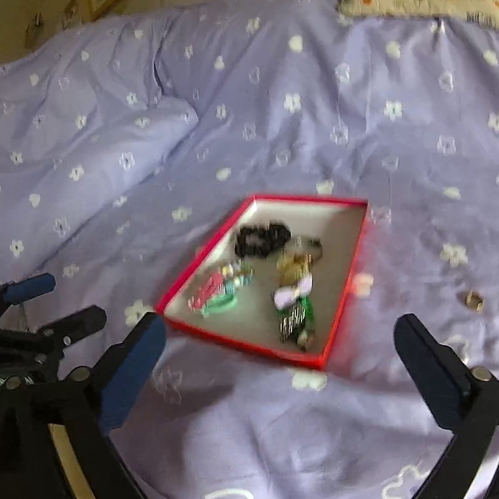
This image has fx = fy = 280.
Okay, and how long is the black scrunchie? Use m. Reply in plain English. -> Estimated 0.084m.
